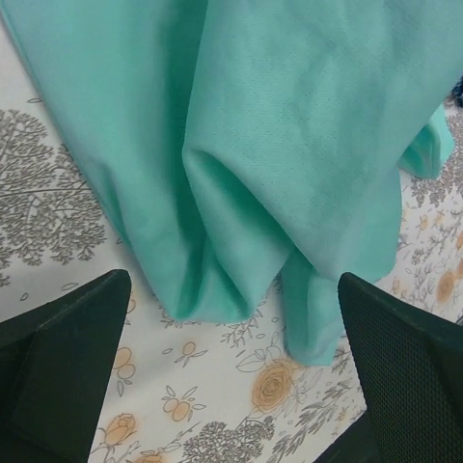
Question: Along the gripper's forward direction, how far do the fingertips have left to the mint cloth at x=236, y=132? Roughly is fine.
Answer: Only counting the approach direction, the mint cloth is forward of the fingertip plane by 5 centimeters.

